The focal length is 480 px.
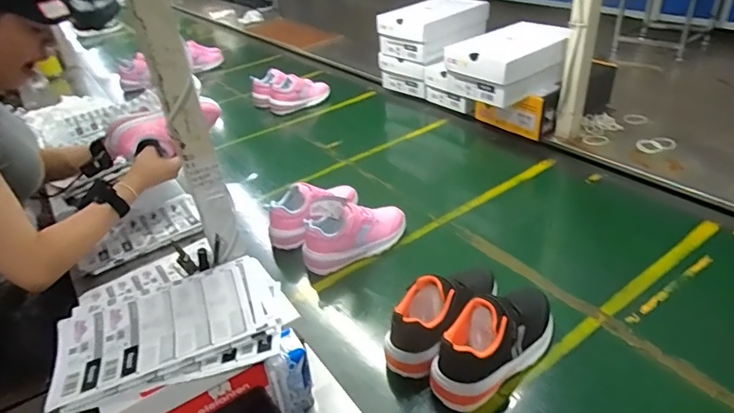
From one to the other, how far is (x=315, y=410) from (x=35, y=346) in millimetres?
647

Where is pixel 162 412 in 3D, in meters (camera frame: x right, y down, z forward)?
(-0.239, 0.240, 0.560)

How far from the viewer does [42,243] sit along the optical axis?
30.90 inches

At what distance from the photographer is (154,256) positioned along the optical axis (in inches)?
35.89

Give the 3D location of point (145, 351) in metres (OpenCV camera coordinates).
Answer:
(-0.269, 0.176, 0.582)

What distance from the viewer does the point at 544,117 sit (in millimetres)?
1149

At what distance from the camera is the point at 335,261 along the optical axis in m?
0.87

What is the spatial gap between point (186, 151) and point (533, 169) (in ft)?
2.58

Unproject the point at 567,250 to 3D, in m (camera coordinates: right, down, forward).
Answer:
(0.518, 0.114, 1.242)

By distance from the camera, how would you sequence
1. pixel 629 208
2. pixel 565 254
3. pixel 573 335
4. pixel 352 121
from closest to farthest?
pixel 573 335
pixel 629 208
pixel 565 254
pixel 352 121

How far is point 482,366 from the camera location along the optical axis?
61.6cm

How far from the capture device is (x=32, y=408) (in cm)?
95.0

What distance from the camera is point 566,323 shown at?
2.318 ft

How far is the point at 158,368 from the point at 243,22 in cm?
211.4

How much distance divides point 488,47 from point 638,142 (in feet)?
1.34

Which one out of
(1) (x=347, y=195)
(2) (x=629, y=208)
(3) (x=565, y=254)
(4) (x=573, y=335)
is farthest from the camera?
(3) (x=565, y=254)

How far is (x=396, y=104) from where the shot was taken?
1.53m

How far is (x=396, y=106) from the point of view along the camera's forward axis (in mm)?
1525

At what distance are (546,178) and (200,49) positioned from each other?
1.40 m

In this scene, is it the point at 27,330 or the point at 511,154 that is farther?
the point at 511,154

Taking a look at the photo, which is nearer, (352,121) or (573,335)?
(573,335)

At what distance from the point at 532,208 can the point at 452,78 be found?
392mm
